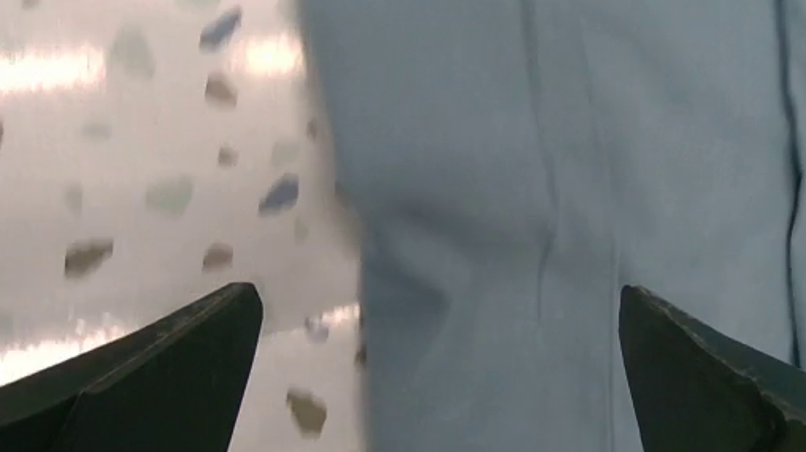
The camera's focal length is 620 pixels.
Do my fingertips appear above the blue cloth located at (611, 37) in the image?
No
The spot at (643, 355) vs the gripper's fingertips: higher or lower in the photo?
Lower
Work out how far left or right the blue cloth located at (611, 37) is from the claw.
Right by 6.7 centimetres
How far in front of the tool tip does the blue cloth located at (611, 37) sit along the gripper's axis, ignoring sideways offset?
13.9 centimetres
